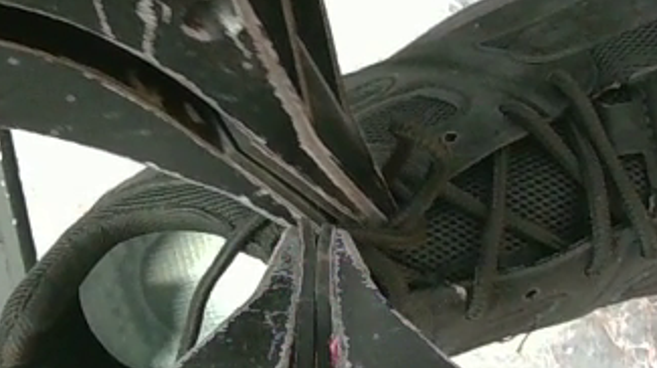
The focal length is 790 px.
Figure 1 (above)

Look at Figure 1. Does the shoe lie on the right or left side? Right.
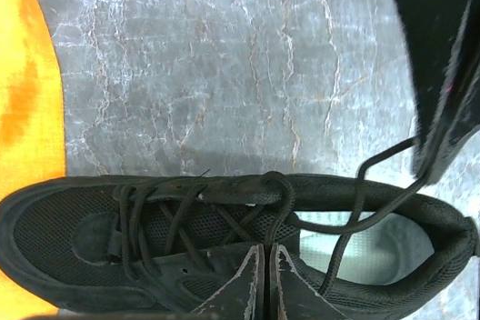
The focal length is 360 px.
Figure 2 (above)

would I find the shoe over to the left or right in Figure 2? Left.
